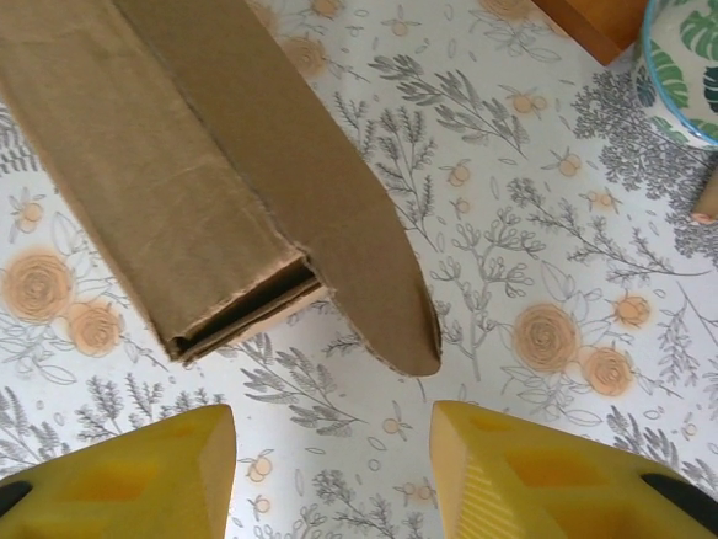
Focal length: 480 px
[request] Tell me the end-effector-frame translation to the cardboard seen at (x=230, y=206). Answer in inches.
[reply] left by 0.9 in; up by 1.2 in; forward by 1.5 in
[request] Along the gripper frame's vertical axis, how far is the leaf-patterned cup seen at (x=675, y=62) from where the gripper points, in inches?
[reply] up by 1.9 in
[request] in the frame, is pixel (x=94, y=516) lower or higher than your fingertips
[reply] lower
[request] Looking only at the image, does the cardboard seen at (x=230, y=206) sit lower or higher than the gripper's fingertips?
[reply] higher
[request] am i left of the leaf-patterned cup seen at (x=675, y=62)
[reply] yes
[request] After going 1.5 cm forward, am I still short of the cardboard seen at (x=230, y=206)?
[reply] yes
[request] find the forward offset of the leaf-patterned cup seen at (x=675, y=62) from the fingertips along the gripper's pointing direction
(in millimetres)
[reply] 240 mm
